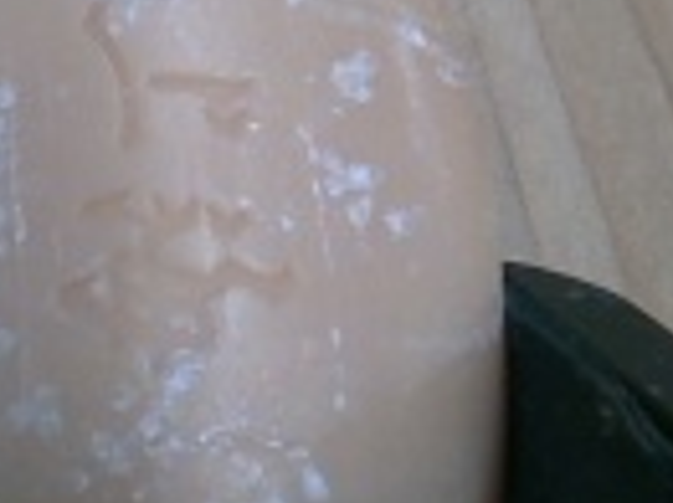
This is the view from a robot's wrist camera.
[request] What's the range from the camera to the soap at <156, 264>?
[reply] The soap at <156, 264> appears at a camera distance of 2.8in.
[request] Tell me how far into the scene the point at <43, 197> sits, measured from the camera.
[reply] From the lens, the point at <43, 197> is about 2.8in away.
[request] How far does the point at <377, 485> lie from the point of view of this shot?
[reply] The depth of the point at <377, 485> is 3.0in.
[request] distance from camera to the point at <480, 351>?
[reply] Relative to the camera, the point at <480, 351> sits at a depth of 3.3in.
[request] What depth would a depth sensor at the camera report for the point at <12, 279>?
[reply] The distance from the camera to the point at <12, 279> is 2.8in.
